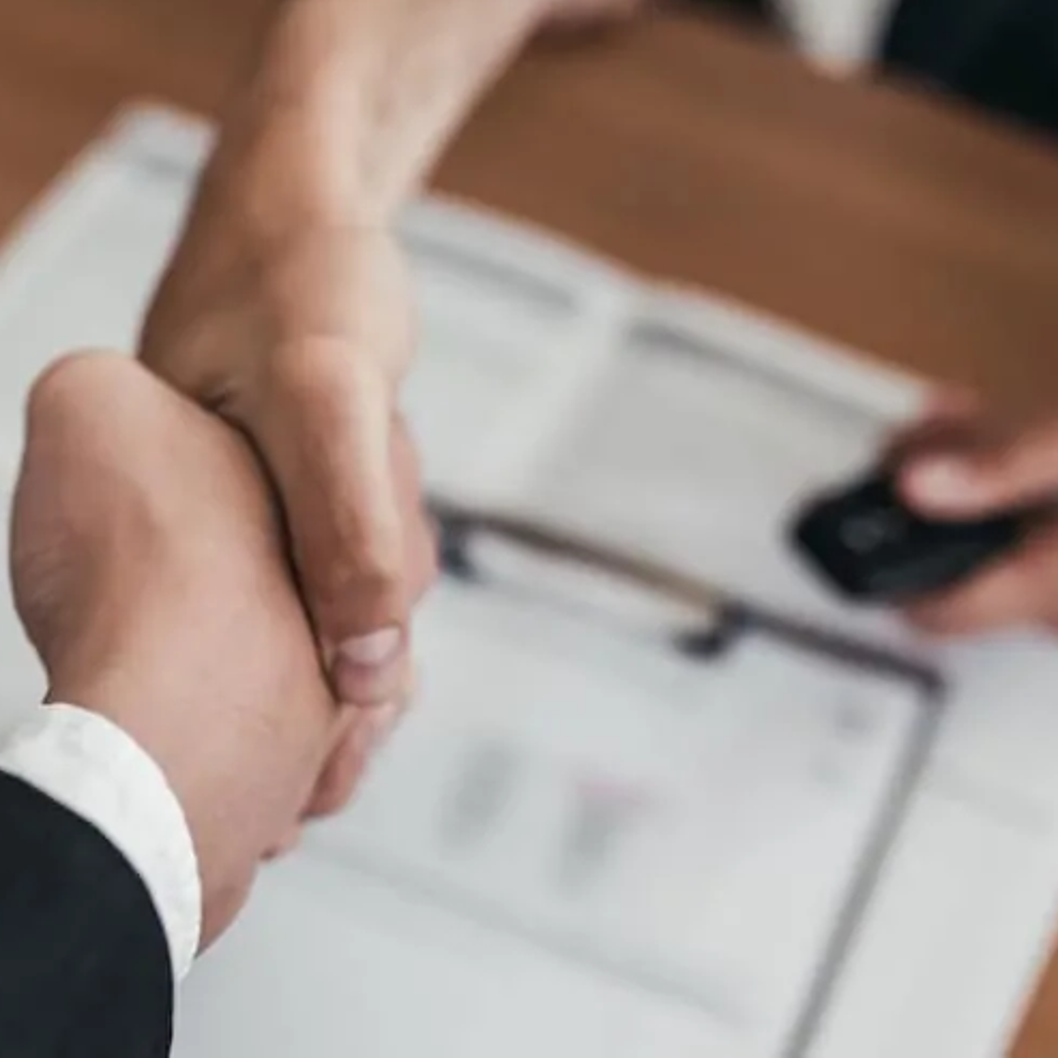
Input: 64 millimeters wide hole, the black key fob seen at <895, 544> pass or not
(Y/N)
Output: Y
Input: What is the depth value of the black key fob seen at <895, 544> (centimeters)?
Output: 93.6 centimeters
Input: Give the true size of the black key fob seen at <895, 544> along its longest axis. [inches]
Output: 2.7 inches
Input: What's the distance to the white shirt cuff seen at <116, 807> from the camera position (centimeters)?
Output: 73.7 centimeters
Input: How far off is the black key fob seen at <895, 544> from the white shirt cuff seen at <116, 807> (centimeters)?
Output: 31.2 centimeters
